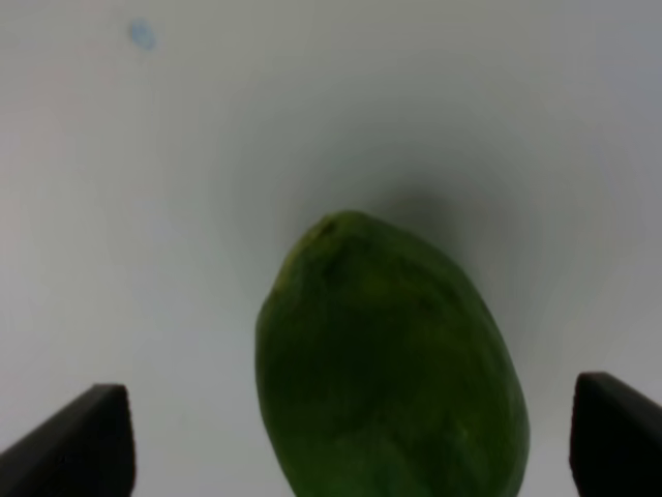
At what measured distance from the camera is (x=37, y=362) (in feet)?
0.655

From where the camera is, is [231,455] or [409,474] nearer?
[409,474]

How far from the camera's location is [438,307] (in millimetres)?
134

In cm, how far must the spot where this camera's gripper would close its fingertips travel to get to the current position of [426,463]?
2.5

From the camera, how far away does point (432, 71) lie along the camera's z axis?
16.6cm

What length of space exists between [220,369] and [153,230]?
48mm

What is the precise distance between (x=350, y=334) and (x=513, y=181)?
73mm

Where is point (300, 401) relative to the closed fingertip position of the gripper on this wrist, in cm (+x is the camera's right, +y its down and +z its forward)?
(-1.1, 0.1, 1.5)

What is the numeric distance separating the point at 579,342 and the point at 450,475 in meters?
0.074

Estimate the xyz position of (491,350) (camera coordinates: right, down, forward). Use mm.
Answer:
(37, 22, 142)

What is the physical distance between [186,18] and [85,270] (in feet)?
0.261

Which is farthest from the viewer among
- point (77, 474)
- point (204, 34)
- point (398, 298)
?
point (204, 34)

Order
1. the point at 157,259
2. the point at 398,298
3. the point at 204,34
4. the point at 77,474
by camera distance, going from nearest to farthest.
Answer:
the point at 77,474 < the point at 398,298 < the point at 204,34 < the point at 157,259

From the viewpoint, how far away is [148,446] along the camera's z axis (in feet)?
0.678

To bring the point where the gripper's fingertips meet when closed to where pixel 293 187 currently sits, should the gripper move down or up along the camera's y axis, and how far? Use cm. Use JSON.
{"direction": "up", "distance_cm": 4.9}

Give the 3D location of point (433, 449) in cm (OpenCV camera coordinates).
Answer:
(2.2, 4.2, 13.2)

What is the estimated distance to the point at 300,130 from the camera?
0.565 feet

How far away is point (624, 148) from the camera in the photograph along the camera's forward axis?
169 millimetres

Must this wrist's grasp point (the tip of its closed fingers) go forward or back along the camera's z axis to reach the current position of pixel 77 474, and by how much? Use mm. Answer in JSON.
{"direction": "back", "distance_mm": 22}

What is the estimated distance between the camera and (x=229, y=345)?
19.4 centimetres

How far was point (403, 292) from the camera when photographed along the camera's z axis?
0.133 metres

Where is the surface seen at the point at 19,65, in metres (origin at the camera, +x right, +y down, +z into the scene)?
(-0.085, -0.051, 0.171)

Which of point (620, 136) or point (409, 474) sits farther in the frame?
point (620, 136)

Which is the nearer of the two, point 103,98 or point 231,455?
point 103,98

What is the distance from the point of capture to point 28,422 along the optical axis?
207mm

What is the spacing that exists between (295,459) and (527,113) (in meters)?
0.107

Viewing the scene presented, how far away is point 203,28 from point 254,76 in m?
0.018
